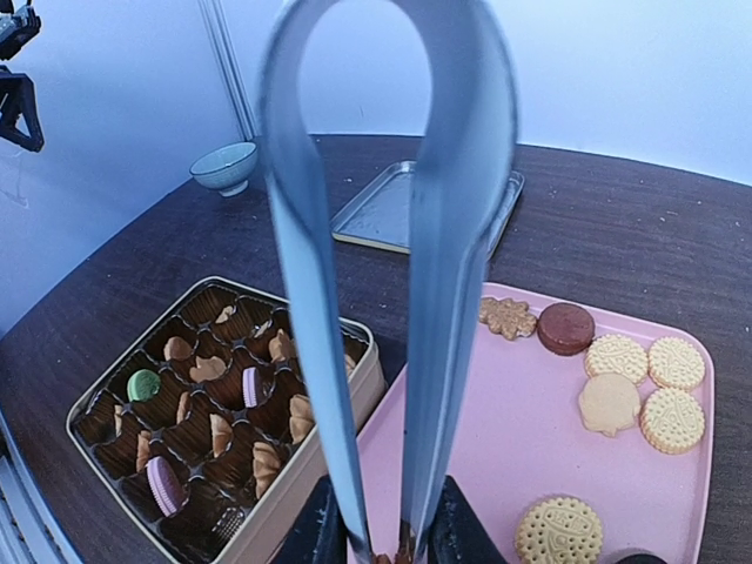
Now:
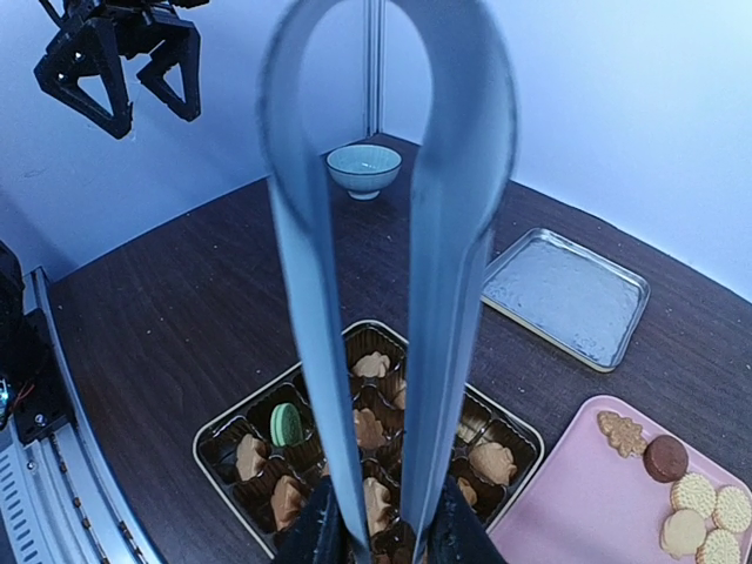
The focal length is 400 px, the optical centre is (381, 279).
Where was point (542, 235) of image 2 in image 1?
[404, 168]
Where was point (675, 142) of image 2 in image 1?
[513, 37]
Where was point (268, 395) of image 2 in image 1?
[124, 365]
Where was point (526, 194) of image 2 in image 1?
[392, 141]
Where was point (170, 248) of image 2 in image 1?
[75, 290]
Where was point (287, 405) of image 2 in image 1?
[144, 371]
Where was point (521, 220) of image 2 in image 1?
[383, 163]
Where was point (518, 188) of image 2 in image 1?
[383, 138]
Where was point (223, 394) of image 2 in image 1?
hidden
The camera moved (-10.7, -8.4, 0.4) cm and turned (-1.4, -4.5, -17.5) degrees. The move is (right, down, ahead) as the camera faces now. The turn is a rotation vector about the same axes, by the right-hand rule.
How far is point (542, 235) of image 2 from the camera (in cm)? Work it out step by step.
In image 1: (404, 168)
Lens distortion: too large to triangulate
Depth ≈ 53.1 cm
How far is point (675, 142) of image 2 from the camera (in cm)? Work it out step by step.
In image 1: (513, 37)
Lens distortion: too large to triangulate
Depth ≈ 45.9 cm
